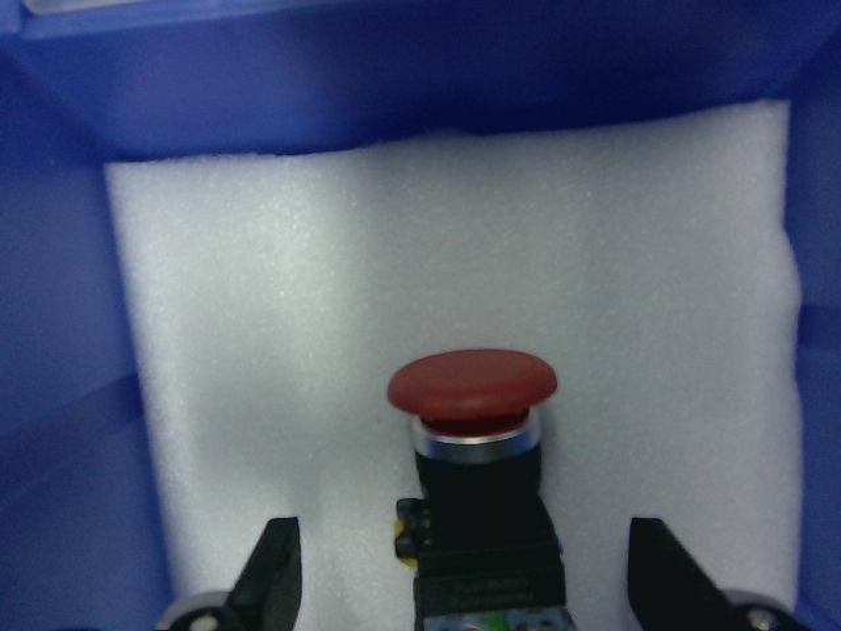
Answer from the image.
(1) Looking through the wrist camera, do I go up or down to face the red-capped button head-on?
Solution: Up.
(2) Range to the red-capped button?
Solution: 13.1 cm.
